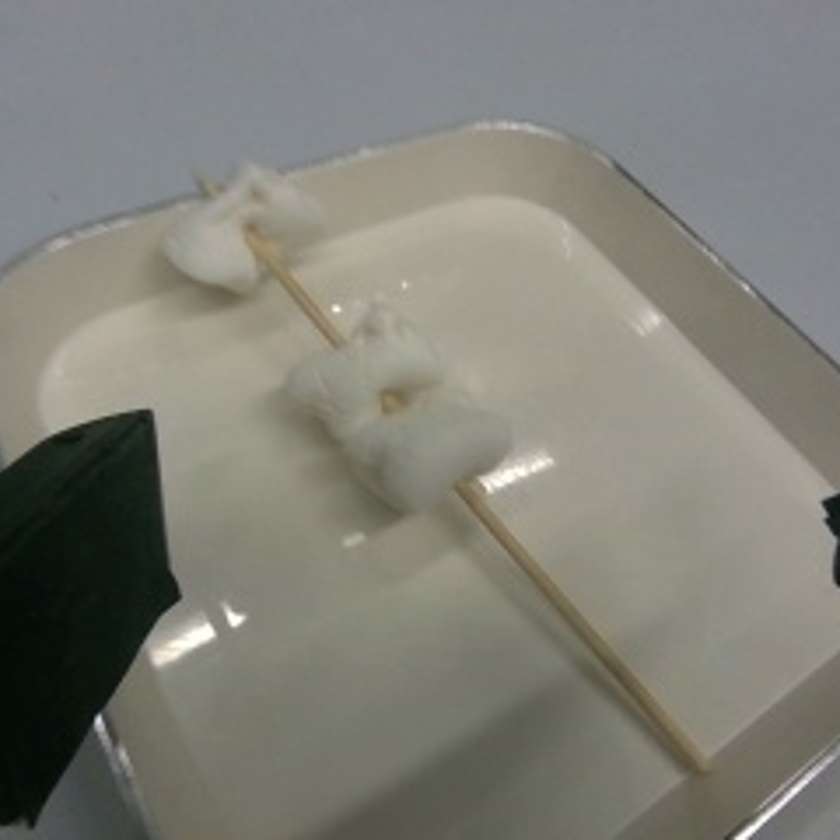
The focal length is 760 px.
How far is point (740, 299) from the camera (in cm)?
16.8
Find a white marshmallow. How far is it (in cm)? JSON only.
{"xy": [204, 250], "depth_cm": 15.6}
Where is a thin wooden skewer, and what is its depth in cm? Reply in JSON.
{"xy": [673, 740], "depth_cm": 12.7}
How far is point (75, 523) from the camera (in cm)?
7.4
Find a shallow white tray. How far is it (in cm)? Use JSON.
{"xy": [365, 698], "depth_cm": 12.5}
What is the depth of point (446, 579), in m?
0.14
